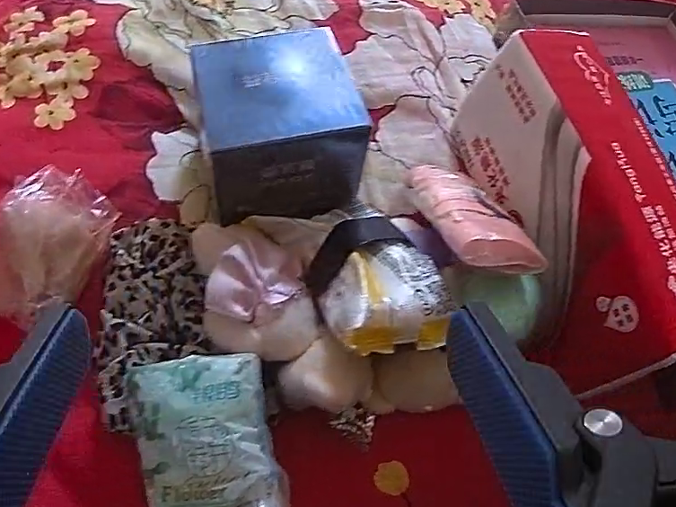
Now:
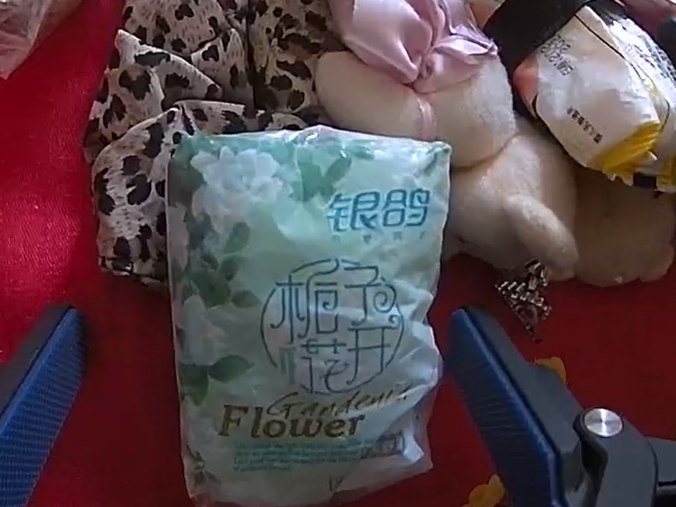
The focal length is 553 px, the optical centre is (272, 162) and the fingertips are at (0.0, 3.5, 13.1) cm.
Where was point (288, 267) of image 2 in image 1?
[177, 420]
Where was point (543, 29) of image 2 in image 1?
[331, 271]
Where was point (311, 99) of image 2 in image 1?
[202, 336]
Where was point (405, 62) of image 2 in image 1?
[240, 313]
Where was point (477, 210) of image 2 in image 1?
[291, 383]
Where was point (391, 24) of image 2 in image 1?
[228, 296]
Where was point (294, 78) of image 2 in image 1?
[193, 325]
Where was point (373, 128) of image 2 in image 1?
[230, 349]
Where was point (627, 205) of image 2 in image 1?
[416, 359]
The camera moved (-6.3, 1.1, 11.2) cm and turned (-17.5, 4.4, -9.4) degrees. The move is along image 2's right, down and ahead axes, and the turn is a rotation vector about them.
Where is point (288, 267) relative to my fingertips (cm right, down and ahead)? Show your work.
In image 1: (177, 420)
Lens distortion: too large to triangulate
Depth ~ 9.1 cm
Right of the camera = (x - centre x) * depth / focal length = (288 - 272) * 9.1 / 553 = 0.3 cm
Down from the camera = (y - centre y) * depth / focal length = (267 - 162) * 9.1 / 553 = 1.7 cm
Offset = (right, down, depth) - fingertips = (0.3, 1.7, 9.1) - (0.0, 3.5, 13.1) = (0.3, -1.8, -4.0) cm
Between the fingers? no
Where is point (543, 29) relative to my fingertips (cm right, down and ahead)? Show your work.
In image 1: (331, 271)
Lens distortion: too large to triangulate
Depth ~ 12.4 cm
Right of the camera ~ 6.8 cm
Down from the camera ~ -3.3 cm
Offset = (right, down, depth) - fingertips = (6.8, -3.3, 12.4) - (0.0, 3.5, 13.1) = (6.8, -6.8, -0.7) cm
Between the fingers? no
